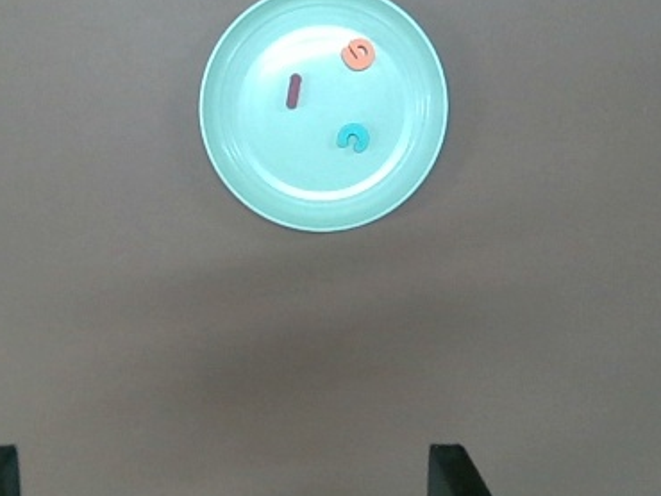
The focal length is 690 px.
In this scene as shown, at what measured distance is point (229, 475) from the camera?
63.3 centimetres

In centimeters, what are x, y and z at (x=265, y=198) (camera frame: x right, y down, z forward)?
(-5.4, -4.1, 56.8)

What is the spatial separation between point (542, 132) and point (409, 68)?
125 millimetres

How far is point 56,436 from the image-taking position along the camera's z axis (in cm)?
61.5

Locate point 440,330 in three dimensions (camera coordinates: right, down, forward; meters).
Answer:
(0.094, 0.071, 0.616)

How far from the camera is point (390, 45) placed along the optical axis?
55.3 centimetres

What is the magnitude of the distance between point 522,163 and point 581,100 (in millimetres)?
69

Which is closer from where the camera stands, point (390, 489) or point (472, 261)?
point (472, 261)

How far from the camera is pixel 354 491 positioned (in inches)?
25.32

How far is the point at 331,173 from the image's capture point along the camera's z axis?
575 millimetres

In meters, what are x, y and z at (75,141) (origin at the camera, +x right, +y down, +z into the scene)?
(-0.214, -0.089, 0.561)

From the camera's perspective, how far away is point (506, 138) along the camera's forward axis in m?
0.58

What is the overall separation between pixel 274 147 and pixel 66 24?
0.652ft

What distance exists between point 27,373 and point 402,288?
33.9cm

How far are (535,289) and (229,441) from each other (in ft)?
0.98

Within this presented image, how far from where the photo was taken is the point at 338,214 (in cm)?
57.5

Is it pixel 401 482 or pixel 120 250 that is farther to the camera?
pixel 401 482

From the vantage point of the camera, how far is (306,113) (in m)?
0.56

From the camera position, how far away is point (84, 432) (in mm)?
616

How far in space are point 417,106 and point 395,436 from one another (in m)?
0.29
